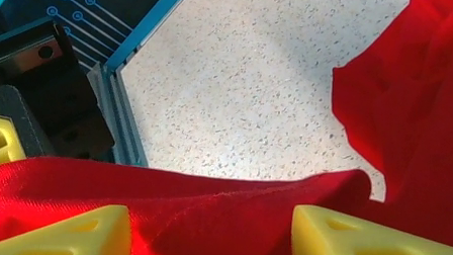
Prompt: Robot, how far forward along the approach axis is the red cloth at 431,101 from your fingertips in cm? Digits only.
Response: 15.0

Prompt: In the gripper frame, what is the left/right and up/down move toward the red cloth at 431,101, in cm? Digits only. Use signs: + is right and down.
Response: (14.2, 5.2)

